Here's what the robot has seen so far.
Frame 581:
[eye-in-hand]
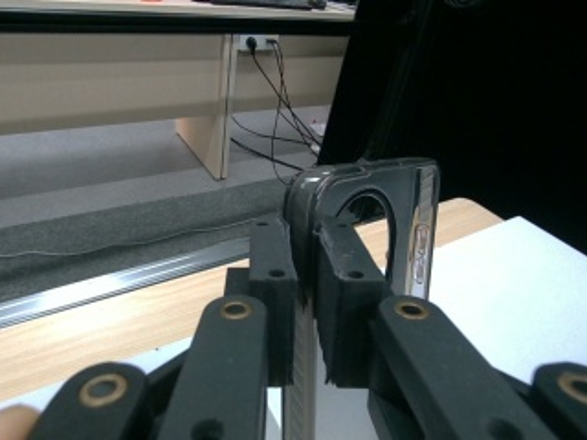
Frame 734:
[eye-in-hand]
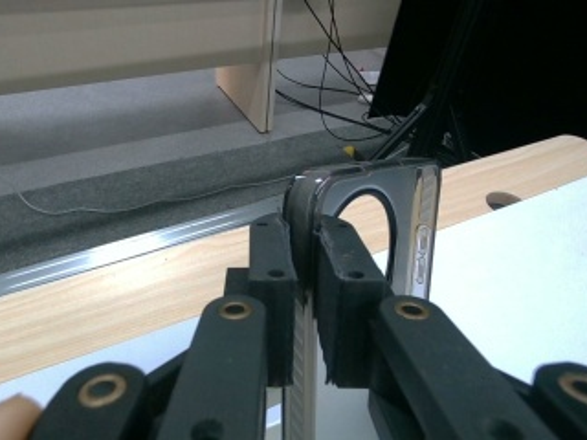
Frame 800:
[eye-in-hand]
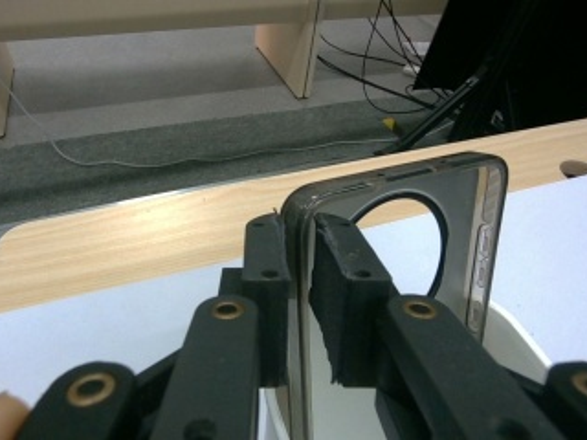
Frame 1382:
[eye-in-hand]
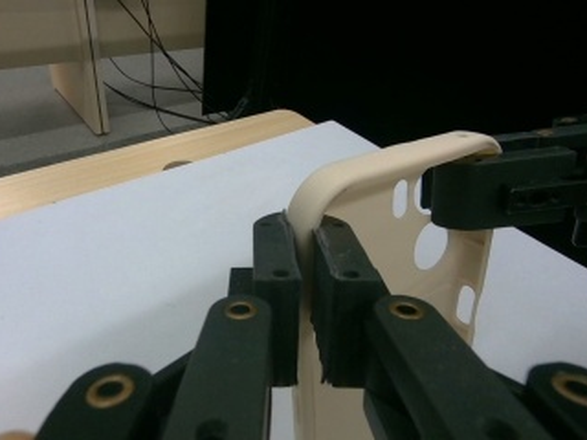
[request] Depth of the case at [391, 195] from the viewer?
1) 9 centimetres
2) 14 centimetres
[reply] 2
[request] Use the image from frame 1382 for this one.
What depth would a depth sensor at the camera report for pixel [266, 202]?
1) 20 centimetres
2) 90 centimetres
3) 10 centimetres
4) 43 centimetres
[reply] 4
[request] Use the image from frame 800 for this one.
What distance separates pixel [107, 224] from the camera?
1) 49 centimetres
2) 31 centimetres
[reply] 2
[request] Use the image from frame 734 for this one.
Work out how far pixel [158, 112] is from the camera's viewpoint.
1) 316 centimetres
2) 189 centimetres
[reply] 2
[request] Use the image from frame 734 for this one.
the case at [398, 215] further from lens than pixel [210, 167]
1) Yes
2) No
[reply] 2
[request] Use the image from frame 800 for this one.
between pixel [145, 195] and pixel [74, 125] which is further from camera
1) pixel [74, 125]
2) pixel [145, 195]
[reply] 1
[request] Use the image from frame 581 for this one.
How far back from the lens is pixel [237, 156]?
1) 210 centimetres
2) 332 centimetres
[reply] 1
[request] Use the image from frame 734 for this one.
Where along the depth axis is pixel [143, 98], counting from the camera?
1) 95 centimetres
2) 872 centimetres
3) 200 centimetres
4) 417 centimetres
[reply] 3
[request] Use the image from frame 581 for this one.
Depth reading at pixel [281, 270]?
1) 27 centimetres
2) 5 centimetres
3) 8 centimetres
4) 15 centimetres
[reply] 3
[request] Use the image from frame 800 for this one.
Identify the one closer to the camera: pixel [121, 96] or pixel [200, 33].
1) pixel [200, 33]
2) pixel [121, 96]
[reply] 2
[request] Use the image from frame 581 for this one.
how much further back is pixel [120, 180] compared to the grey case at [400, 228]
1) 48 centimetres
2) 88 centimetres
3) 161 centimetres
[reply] 3
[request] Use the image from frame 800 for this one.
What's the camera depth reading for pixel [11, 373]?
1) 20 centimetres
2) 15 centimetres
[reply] 1
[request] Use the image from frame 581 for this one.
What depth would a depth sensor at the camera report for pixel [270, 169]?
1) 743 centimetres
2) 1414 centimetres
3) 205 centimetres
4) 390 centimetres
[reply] 3
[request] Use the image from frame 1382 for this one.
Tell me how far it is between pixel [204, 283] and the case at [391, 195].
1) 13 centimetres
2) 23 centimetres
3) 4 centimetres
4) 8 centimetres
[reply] 2
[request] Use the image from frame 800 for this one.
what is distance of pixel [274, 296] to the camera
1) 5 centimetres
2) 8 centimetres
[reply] 2
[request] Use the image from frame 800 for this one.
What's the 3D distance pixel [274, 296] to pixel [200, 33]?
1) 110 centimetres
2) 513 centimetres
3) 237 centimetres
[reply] 3
